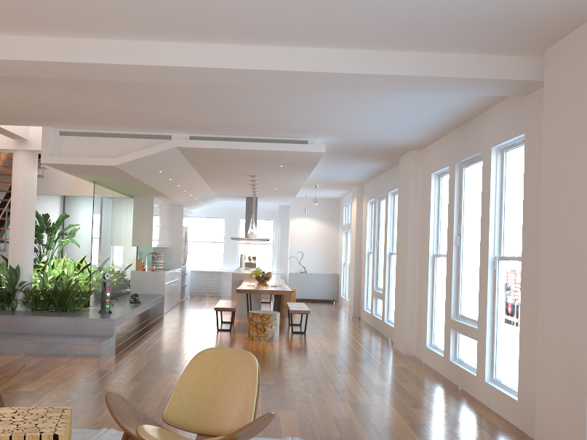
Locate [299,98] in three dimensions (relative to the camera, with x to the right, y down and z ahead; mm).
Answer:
(51, -1098, 5867)

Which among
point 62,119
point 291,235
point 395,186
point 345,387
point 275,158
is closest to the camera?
point 345,387

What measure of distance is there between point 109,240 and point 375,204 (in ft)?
15.6

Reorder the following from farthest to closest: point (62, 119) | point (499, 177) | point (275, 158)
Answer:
point (275, 158) → point (62, 119) → point (499, 177)

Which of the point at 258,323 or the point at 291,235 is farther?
the point at 291,235

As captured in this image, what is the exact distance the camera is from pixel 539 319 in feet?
14.8

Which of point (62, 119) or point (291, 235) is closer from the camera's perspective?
point (62, 119)

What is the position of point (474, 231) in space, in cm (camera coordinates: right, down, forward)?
(182, 12, 657)

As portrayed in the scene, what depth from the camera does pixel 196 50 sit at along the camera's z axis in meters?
4.65

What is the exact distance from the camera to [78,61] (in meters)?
4.60

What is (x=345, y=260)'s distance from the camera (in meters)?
16.3

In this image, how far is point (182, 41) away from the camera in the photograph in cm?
461

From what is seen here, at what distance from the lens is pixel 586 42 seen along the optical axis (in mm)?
4044

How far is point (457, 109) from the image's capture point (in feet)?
20.1

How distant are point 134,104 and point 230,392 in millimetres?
3587

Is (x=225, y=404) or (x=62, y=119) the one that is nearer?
(x=225, y=404)

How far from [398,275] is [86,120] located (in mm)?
4658

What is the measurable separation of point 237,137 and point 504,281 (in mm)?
3699

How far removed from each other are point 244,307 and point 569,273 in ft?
29.9

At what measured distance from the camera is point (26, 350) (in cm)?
745

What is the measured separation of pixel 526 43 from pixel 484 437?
2833mm

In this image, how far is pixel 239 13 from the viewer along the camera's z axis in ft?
13.3

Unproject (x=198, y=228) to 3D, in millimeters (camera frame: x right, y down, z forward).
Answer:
(-2633, 222, 17726)
